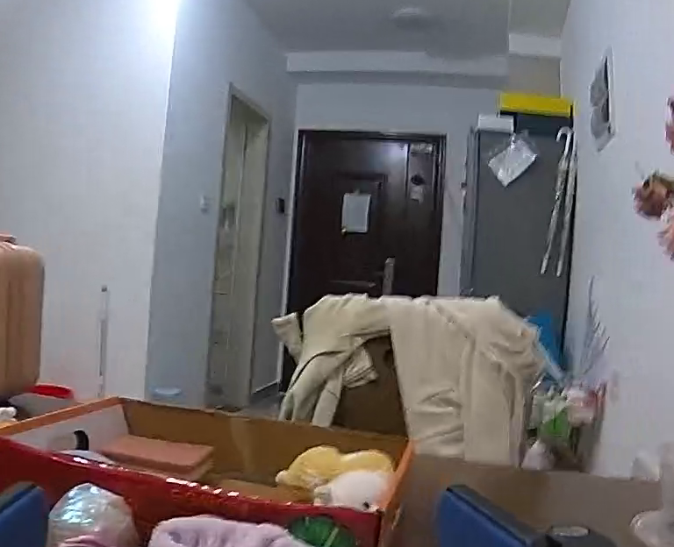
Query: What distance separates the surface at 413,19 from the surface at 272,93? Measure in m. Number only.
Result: 1.20
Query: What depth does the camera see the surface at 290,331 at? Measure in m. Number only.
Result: 1.47
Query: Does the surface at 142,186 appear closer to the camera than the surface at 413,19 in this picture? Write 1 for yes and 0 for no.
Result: 1
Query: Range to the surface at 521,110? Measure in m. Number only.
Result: 3.31
